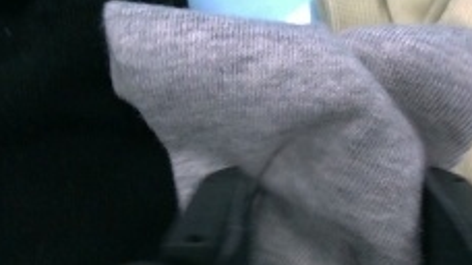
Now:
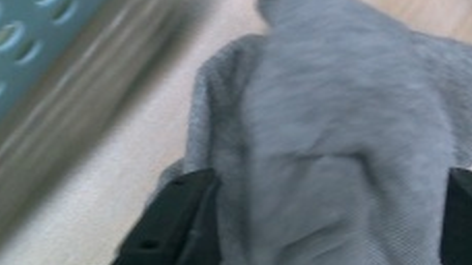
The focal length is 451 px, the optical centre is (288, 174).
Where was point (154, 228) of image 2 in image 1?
on the gripper
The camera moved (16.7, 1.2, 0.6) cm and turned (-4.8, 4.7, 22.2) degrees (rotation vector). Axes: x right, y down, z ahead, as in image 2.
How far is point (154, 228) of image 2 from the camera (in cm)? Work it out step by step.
In image 1: it moves with the camera, so can't triangulate
Depth ≈ 7.6 cm
